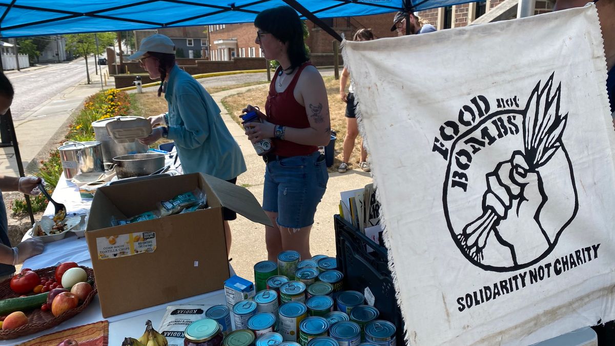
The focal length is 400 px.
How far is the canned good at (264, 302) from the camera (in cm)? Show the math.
Endpoints: (266, 289), (266, 312)
Real size ≈ 7.8 cm
Size in the image = 312 - 289 = 23 px
Depth = focal length × real size / size in the image = 400 × 7.8 / 23 = 135.7 cm
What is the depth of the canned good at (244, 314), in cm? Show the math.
Endpoints: (244, 299), (244, 329)
Real size ≈ 9.5 cm
Size in the image = 329 - 299 = 30 px
Depth = focal length × real size / size in the image = 400 × 9.5 / 30 = 126.7 cm
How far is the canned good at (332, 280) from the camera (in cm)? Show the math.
Endpoints: (318, 277), (343, 277)
Real size ≈ 9.6 cm
Size in the image = 343 - 318 = 25 px
Depth = focal length × real size / size in the image = 400 × 9.6 / 25 = 153.6 cm
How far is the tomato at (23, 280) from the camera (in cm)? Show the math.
Endpoints: (11, 290), (38, 274)
Real size ≈ 13.2 cm
Size in the image = √((38 - 11)² + (290 - 274)²) = 31 px
Depth = focal length × real size / size in the image = 400 × 13.2 / 31 = 170.3 cm
